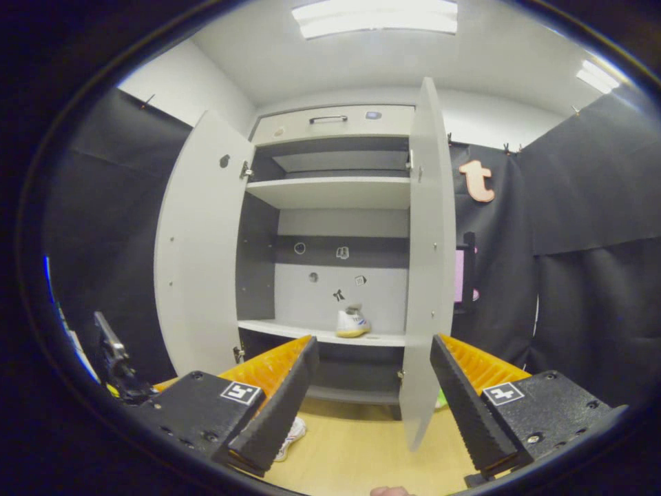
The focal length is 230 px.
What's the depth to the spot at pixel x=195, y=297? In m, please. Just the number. 0.424
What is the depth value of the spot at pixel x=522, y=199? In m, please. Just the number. 0.830
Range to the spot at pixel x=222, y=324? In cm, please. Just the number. 49.8
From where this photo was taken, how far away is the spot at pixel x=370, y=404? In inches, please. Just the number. 16.8
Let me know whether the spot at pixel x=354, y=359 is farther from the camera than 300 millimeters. Yes.
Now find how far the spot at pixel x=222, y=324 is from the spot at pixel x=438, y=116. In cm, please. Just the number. 67.5
